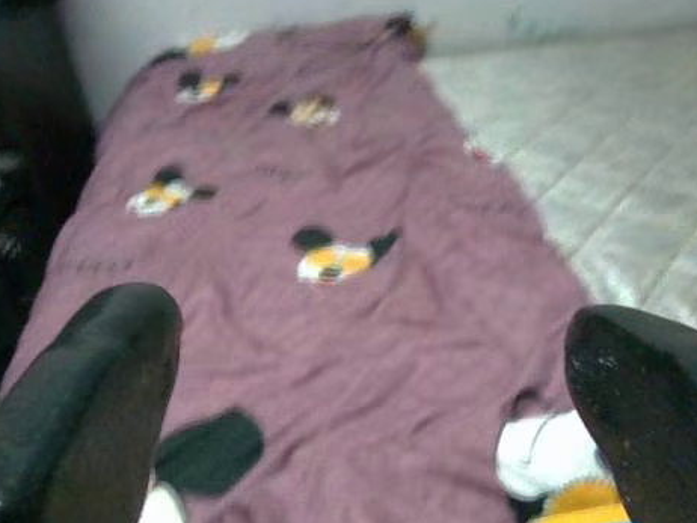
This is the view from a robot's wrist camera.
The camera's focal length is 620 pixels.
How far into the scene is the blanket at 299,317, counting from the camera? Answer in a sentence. The camera sees the blanket at 299,317 at a depth of 63.6 centimetres.
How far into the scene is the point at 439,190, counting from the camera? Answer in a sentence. The camera sees the point at 439,190 at a depth of 83.1 centimetres.
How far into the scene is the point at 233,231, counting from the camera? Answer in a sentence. The camera sees the point at 233,231 at a depth of 79.2 centimetres.
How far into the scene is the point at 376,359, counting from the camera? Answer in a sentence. The camera sees the point at 376,359 at a depth of 56.8 centimetres.
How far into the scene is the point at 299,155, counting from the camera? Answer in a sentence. The camera sees the point at 299,155 at a depth of 94.0 centimetres.
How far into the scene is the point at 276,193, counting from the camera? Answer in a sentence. The camera sees the point at 276,193 at a depth of 85.6 centimetres.
